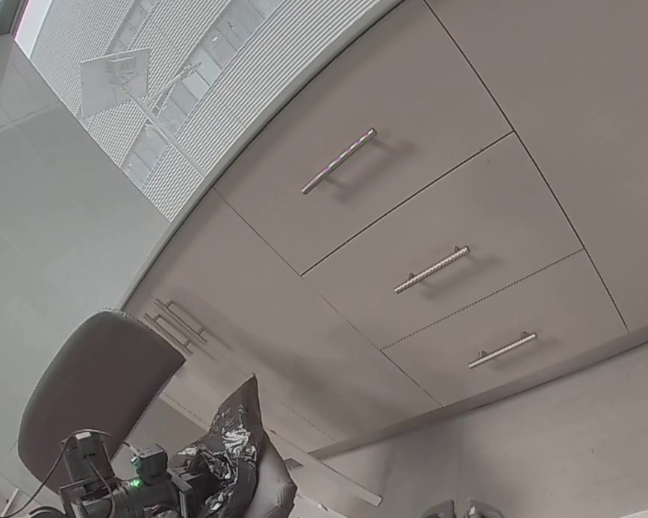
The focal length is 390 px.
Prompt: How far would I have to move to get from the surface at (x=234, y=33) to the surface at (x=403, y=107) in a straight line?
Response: Roughly 792 millimeters.

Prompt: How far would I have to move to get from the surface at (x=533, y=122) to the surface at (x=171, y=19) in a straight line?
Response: Roughly 1126 millimeters.

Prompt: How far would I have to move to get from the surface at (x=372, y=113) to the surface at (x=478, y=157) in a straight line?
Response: Roughly 158 millimeters.

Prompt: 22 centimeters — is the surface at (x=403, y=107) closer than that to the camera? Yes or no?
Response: No.

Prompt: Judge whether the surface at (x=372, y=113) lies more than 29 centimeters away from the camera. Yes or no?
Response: Yes.

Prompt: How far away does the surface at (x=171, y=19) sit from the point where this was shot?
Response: Roughly 1099 millimeters.

